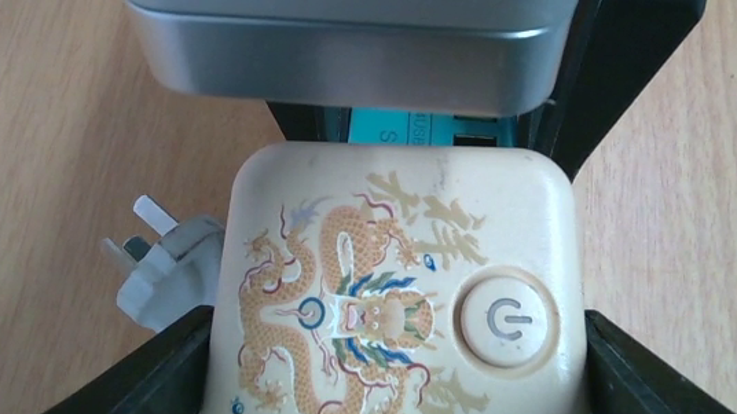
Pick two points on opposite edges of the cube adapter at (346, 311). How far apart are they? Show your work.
True size ~ 5.5 cm
Edge pixels: (215, 311), (583, 311)
Size in the image = 583 - 215 = 368 px
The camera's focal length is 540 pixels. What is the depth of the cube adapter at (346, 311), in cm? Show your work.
Depth = focal length * true size / size in the image = 540 * 5.5 / 368 = 8.1 cm
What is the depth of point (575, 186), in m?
0.18
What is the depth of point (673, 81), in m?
0.20
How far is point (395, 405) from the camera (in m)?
0.07
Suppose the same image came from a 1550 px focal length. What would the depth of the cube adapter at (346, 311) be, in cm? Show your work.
Depth = focal length * true size / size in the image = 1550 * 5.5 / 368 = 23.2 cm
